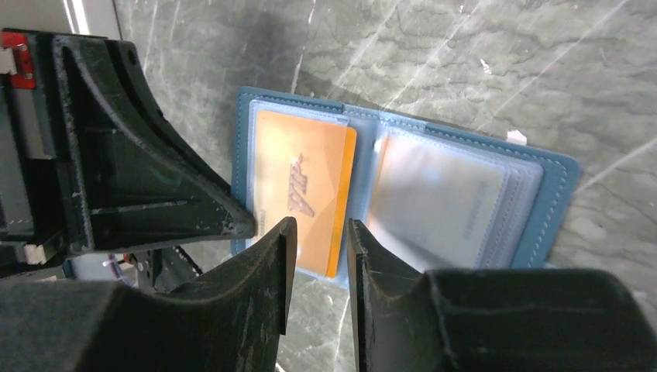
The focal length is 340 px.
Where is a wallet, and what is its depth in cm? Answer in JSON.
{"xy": [457, 195], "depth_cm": 13.9}
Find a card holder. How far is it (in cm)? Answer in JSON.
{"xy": [541, 172], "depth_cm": 12.2}
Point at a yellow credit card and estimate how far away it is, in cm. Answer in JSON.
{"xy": [304, 146], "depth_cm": 17.0}
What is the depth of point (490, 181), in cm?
13.1
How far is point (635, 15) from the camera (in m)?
0.10
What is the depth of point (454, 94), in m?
0.14
